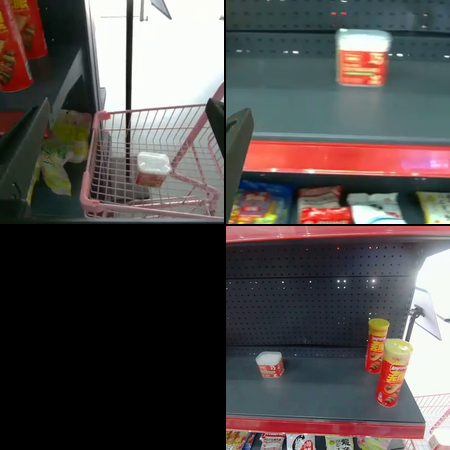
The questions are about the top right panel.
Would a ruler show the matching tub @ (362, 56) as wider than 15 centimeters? No.
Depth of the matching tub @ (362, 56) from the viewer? 46.5 centimeters.
